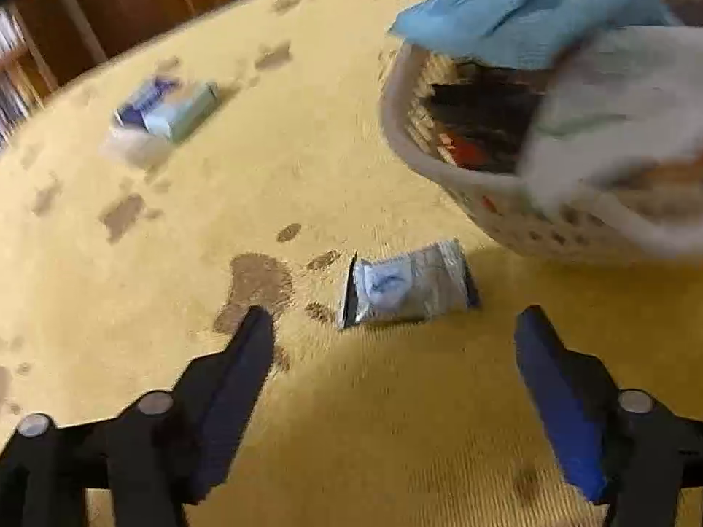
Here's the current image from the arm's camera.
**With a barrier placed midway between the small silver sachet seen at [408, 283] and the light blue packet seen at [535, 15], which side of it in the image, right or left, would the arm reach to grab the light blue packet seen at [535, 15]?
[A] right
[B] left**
A

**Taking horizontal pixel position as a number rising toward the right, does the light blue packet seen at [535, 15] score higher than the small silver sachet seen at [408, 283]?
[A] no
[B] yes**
B

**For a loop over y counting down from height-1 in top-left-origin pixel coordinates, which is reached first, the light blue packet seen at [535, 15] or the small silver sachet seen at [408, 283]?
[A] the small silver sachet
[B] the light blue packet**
A

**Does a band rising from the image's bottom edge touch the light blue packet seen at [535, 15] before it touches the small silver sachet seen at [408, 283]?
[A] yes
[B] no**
B

